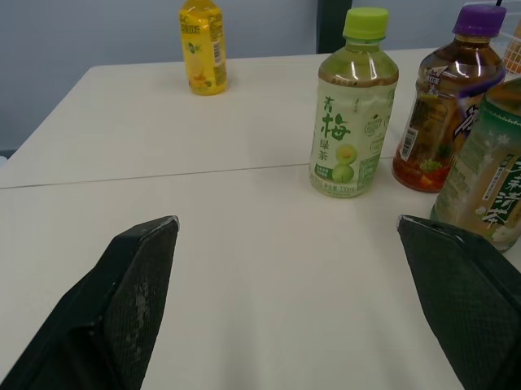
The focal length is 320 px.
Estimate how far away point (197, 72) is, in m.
0.468
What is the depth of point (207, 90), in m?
0.481
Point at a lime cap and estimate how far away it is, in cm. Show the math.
Position in the image: (366, 22)
Edges: (346, 20), (386, 26)
Size in the image = √((386 − 346)² + (26 − 20)²) = 40 px
Physical size ≈ 2.8 cm
Depth = focal length × physical size ÷ size in the image = 320 × 2.8 ÷ 40 = 22.4 cm
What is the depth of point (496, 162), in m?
0.197
